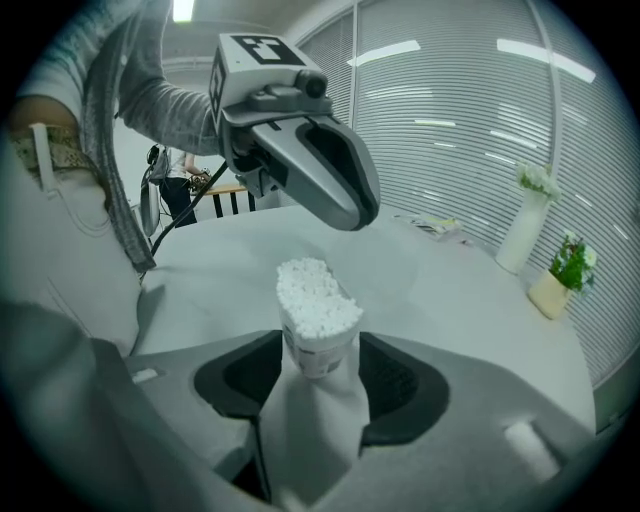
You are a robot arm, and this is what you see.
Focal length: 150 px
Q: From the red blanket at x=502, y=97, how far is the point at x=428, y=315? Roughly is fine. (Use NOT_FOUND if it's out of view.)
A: NOT_FOUND
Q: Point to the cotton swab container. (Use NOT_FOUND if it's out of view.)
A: x=318, y=323
